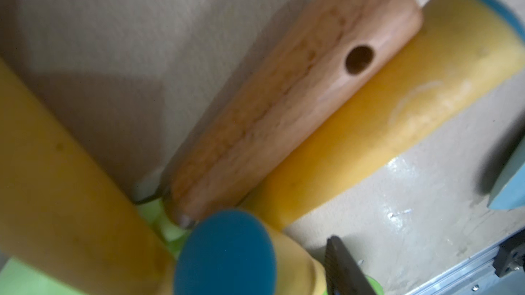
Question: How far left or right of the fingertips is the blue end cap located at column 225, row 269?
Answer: Left by 1.3 centimeters

